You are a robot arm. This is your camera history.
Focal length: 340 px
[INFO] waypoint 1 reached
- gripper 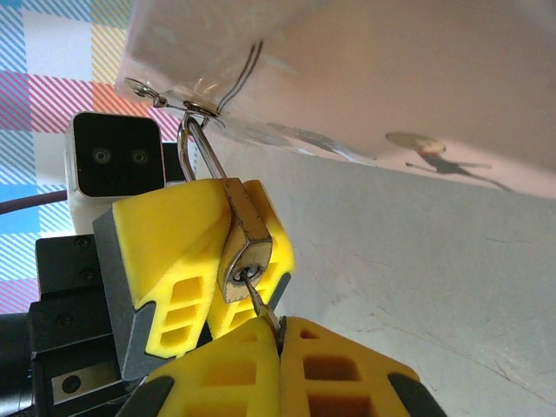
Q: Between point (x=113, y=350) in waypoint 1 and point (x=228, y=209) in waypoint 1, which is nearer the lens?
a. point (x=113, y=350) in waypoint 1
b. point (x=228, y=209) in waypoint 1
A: b
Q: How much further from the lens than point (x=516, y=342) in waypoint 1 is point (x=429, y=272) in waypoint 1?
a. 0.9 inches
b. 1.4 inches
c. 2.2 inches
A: b
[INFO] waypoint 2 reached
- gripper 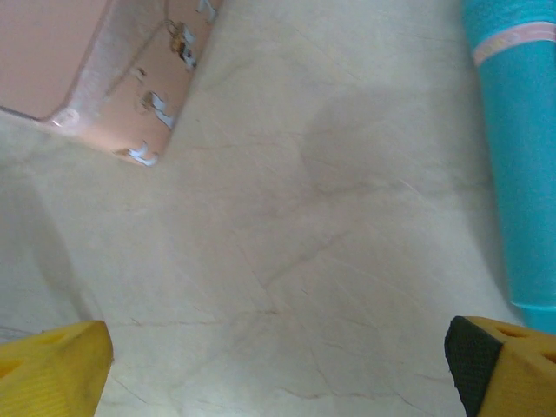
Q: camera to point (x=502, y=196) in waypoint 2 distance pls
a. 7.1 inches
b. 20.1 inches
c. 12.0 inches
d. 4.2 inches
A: a
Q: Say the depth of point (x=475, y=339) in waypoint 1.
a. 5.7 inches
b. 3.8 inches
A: a
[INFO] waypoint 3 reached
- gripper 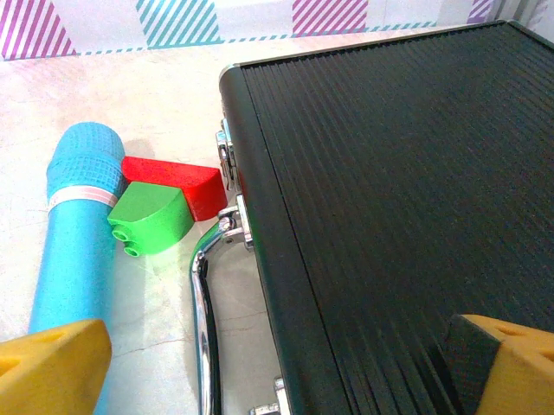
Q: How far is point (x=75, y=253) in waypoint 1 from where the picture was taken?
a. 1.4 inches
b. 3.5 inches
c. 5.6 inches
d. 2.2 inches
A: c
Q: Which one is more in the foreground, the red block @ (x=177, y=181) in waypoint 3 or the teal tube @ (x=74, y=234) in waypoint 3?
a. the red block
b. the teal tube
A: b
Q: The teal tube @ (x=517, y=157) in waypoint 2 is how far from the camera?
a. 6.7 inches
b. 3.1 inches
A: a
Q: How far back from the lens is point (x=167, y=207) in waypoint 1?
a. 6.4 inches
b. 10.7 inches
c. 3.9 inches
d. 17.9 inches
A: c
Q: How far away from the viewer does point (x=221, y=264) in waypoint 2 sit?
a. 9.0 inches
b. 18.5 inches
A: a
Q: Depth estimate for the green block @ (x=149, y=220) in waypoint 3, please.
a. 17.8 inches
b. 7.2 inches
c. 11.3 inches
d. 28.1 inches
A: b
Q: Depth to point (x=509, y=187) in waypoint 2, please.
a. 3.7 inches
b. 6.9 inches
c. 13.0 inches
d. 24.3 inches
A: b
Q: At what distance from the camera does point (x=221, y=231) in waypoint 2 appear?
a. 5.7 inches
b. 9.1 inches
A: b
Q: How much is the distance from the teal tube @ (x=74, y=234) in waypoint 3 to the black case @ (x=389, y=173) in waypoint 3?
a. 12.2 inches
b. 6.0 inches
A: b
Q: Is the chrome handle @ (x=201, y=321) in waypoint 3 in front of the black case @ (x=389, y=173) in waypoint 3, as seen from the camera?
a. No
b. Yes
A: a
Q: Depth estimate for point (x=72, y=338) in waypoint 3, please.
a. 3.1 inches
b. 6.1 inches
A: a
